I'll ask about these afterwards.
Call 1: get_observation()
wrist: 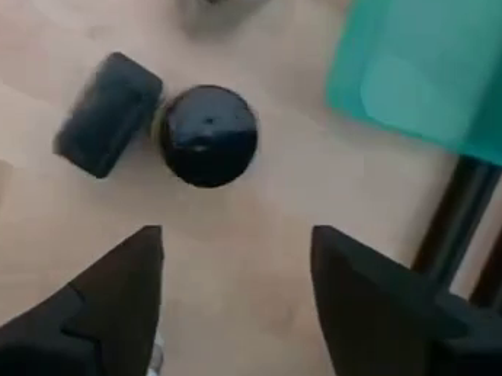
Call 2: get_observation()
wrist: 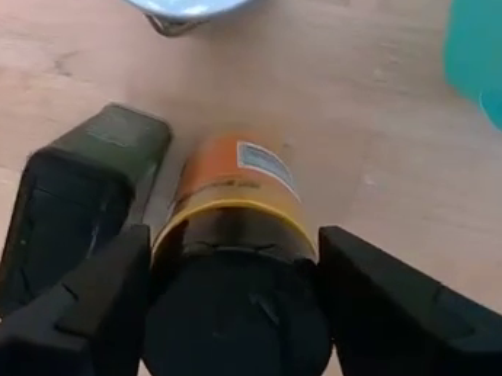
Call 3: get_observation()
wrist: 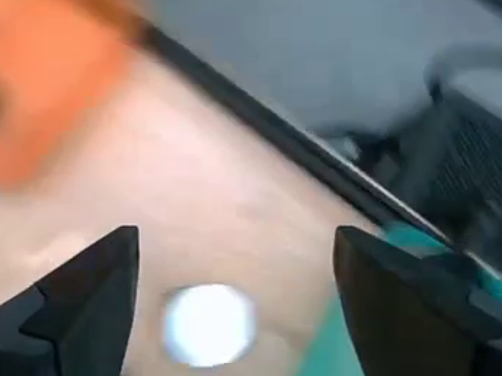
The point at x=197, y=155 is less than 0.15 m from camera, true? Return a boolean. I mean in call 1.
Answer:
false
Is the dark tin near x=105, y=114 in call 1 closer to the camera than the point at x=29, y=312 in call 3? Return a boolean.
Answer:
false
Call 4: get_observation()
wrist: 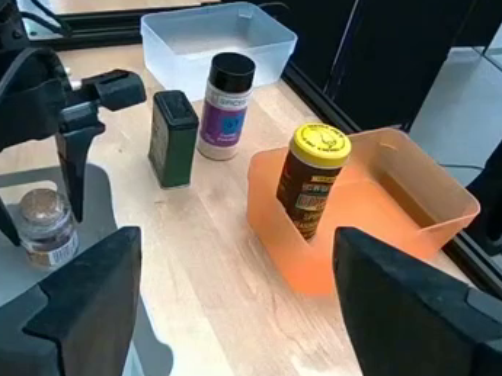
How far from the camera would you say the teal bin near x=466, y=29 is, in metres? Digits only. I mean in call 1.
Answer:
0.34
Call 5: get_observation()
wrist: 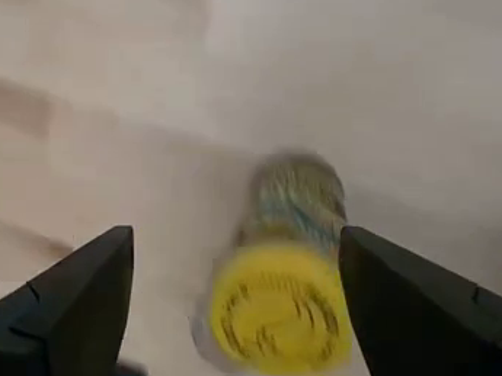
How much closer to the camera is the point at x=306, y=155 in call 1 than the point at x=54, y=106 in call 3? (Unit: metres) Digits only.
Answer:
0.05
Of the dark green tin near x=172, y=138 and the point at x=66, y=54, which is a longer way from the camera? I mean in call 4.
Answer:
point at x=66, y=54
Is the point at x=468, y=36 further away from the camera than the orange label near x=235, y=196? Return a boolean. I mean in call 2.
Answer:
true
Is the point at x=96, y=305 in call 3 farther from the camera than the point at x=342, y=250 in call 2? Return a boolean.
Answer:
false
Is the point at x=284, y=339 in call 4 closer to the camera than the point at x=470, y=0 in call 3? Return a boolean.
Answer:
true
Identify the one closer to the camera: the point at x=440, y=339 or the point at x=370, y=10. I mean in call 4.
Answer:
point at x=440, y=339
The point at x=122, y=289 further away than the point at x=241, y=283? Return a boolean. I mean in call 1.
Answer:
false
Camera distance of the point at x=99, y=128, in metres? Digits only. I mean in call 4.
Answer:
0.31
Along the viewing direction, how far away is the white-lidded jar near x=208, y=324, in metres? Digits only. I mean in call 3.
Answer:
0.27
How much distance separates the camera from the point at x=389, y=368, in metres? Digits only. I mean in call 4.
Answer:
0.09
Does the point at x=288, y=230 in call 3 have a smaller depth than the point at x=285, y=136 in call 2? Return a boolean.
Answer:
false
